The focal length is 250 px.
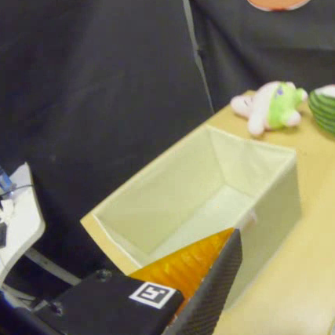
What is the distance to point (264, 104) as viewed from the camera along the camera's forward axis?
2.110 feet

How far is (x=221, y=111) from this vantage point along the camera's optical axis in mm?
930

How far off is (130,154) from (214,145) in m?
0.67

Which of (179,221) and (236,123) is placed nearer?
(179,221)

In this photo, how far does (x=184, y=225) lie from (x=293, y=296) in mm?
266

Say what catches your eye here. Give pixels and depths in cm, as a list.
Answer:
- storage box [200,198]: 52.6 cm
- plush toy [269,107]: 62.3 cm

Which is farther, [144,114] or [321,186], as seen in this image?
[144,114]

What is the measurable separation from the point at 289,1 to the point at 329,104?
0.45 meters

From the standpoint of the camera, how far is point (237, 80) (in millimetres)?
947

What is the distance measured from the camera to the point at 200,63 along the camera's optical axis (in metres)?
1.00

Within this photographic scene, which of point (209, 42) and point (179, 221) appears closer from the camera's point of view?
point (179, 221)

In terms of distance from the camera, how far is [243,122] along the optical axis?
80.5cm

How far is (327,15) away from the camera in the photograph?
0.51 m

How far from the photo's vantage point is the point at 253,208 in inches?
11.28

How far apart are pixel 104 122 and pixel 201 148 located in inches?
24.91

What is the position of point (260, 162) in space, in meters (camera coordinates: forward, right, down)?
(0.388, 0.149, -0.008)

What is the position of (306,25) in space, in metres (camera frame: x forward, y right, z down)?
(0.580, 0.388, -0.514)

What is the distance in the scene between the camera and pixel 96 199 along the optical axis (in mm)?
1120
